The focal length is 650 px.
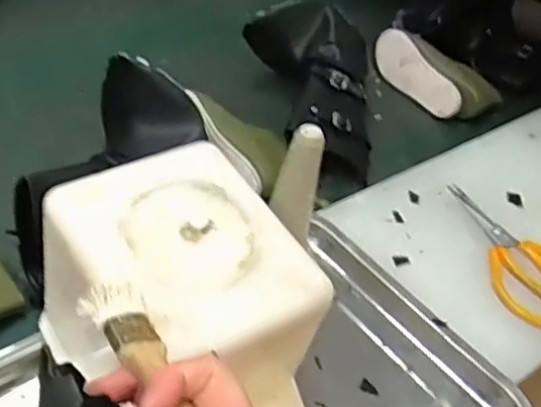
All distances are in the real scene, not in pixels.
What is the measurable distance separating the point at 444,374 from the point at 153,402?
373 millimetres

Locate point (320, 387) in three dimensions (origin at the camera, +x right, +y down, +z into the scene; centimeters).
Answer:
(4.0, 14.8, 52.5)

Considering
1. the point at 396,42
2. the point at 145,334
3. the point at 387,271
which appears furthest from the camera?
the point at 396,42

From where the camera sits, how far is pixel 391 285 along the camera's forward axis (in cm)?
60.8

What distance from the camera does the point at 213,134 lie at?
28.61 inches

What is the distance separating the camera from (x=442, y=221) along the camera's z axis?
2.312 feet

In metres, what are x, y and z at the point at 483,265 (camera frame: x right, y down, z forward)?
(0.213, 0.062, 0.668)

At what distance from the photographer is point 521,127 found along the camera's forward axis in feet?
2.88

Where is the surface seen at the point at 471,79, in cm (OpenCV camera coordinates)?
(28.5, -17.6, 96.0)

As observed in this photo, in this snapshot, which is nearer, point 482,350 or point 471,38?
point 482,350

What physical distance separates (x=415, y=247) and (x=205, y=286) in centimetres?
35.2

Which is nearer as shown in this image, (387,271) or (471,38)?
(387,271)

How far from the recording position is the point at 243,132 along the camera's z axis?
2.496 feet

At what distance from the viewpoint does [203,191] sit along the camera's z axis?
1.356ft

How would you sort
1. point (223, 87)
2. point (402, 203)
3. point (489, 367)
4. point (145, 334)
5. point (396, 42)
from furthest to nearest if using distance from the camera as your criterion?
1. point (396, 42)
2. point (223, 87)
3. point (402, 203)
4. point (489, 367)
5. point (145, 334)

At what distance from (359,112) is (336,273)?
0.27 m

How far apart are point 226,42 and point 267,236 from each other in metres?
0.55

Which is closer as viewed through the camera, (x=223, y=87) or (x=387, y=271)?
(x=387, y=271)

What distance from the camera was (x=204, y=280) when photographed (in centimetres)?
37.3

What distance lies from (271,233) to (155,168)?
8.4 cm

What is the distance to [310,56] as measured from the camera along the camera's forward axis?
857 millimetres

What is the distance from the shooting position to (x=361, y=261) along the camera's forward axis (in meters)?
0.62

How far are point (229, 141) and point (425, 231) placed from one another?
0.23 meters
